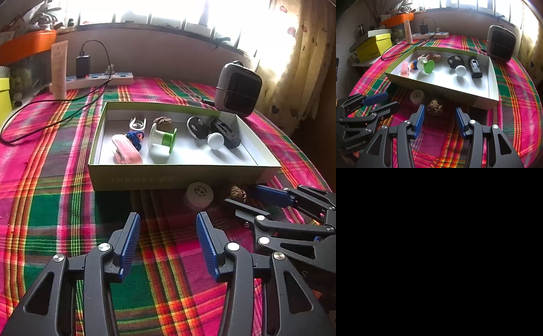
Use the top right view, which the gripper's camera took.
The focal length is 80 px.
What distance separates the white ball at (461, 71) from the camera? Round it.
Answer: approximately 7 in
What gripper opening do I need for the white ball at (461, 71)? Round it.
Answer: approximately 1 in
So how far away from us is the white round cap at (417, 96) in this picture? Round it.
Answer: approximately 5 in
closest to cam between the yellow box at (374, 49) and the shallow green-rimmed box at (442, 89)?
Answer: the shallow green-rimmed box
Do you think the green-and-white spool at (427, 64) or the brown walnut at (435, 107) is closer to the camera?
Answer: the brown walnut
